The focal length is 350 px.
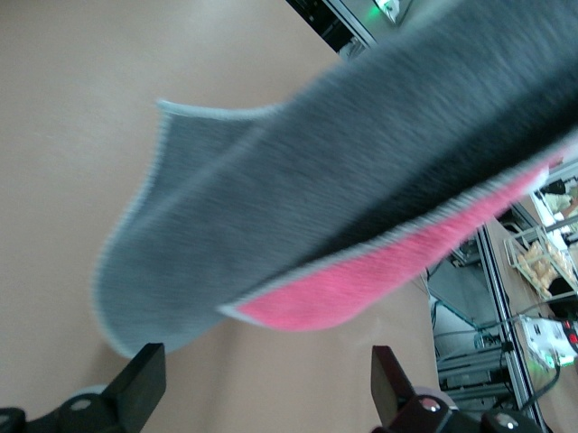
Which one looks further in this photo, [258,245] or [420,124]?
[258,245]

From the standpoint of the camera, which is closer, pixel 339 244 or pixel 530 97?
pixel 530 97

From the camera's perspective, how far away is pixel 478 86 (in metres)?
0.10

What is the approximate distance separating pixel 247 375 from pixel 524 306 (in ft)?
4.96

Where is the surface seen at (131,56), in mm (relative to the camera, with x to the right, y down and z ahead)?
(-297, -304, 642)

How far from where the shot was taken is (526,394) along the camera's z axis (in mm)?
1207

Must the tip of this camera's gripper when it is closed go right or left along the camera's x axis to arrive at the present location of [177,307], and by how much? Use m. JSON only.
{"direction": "left", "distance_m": 0.037}

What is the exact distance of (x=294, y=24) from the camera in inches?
49.09

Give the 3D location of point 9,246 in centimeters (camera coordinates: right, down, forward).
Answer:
(-31.6, 2.9, 38.8)

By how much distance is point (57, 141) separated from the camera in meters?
0.48

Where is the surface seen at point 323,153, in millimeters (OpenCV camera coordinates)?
(11, -22, 118)

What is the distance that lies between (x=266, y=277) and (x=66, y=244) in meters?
0.39

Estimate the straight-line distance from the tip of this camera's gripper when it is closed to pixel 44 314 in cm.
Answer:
34.2

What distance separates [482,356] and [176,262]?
63.84 inches

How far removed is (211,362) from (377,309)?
0.43m

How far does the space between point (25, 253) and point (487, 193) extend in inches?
18.31

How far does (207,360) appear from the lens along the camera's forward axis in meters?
0.48

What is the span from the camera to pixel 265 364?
0.53 metres

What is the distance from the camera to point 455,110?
0.11 m

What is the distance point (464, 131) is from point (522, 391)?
148.1cm

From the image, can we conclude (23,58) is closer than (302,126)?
No

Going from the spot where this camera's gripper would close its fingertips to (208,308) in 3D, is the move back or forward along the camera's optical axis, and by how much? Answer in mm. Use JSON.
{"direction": "back", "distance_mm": 19}

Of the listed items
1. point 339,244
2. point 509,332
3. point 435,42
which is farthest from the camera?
point 509,332

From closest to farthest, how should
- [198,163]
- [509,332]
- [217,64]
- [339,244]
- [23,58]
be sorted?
[339,244], [198,163], [23,58], [217,64], [509,332]

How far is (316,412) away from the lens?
0.56 metres

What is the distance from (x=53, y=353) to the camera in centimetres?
37.1

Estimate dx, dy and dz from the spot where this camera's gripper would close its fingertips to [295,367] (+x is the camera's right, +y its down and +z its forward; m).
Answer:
(0.017, 0.178, 0.405)
